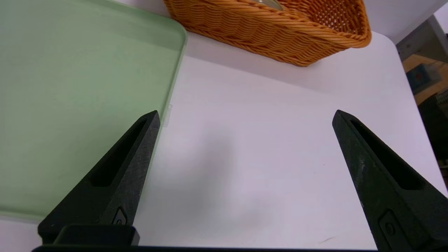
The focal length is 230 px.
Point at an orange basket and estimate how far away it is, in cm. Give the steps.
Location: (273, 32)
Endpoints: (195, 33), (371, 33)
Size in pixels = 371 − 195 = 176 px
Actual size ≈ 23.6 cm
Distance from the camera = focal length × actual size ÷ size in pixels = 230 × 23.6 ÷ 176 = 30.8 cm
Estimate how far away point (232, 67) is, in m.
0.320
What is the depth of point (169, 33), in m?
0.314
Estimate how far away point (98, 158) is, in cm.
21.9
